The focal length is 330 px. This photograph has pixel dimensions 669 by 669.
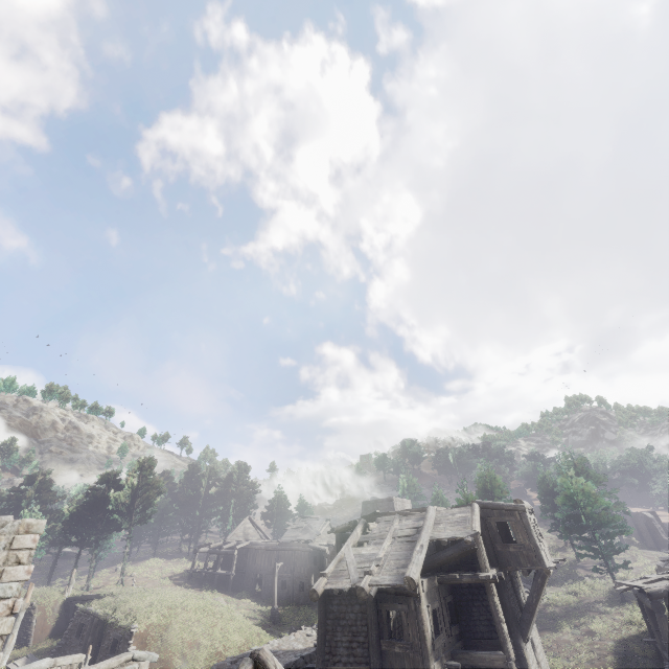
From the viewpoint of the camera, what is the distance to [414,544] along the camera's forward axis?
55.0 feet

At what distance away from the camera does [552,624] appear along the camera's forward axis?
944 inches

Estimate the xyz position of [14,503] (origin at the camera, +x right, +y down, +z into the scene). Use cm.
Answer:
(-4277, 2254, 4466)

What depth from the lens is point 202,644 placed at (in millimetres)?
22922

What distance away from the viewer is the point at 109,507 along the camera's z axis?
38562 millimetres

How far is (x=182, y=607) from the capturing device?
24.1 m

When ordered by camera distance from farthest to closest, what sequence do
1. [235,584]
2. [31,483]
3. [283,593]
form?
[31,483]
[235,584]
[283,593]

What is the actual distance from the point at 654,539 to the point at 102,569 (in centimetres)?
8011

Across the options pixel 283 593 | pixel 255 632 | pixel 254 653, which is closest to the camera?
pixel 254 653

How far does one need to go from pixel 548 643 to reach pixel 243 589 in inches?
1329

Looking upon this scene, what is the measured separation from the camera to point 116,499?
39.7m

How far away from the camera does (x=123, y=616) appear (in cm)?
2262

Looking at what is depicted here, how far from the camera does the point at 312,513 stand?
7256 cm

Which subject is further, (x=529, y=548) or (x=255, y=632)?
(x=255, y=632)

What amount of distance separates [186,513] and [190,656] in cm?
4307

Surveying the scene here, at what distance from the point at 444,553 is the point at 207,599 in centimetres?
2072

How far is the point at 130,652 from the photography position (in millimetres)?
13234

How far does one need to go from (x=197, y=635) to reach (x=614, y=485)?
277 ft

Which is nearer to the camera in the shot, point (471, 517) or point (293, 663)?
point (471, 517)

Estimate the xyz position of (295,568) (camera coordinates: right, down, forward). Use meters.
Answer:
(-4.66, 27.76, 39.75)

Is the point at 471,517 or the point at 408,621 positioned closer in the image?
the point at 408,621

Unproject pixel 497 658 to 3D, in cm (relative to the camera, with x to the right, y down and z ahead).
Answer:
(671, 1336, 1381)

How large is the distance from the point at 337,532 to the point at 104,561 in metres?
65.0
